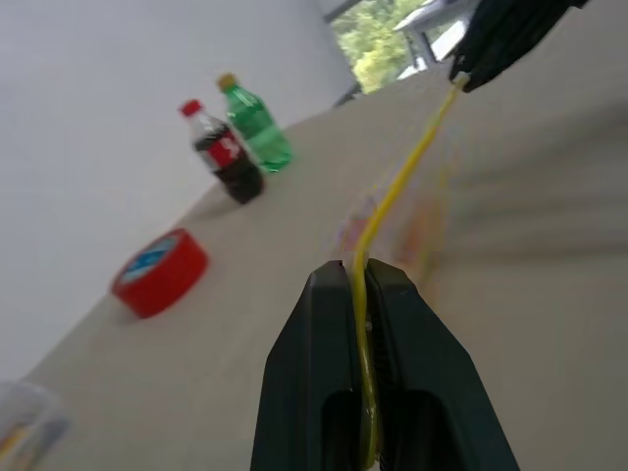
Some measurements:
How far away does pixel (497, 35) sit from the point where this was shot? I need it in centimetres.
Answer:
I'd estimate 20 cm.
How far from the camera would you say pixel (357, 302) is? I need it in centimetres.
Answer:
Roughly 8 cm from the viewpoint.
Estimate the camera's range to pixel (269, 190). I need it in centimetres.
Answer:
Roughly 56 cm.
